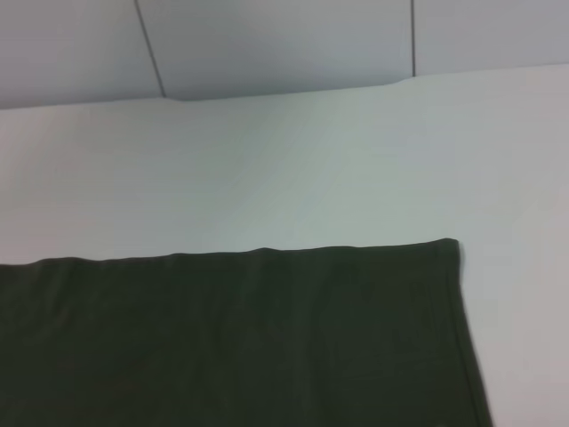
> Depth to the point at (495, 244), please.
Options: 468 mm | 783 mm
468 mm
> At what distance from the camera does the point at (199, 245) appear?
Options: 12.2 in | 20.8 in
20.8 in
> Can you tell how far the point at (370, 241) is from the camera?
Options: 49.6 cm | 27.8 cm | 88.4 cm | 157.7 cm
49.6 cm
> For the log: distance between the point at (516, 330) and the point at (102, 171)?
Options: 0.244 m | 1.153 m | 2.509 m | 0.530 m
0.530 m
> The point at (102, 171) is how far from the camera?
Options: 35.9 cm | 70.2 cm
70.2 cm
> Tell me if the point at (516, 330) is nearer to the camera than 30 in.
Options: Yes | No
Yes
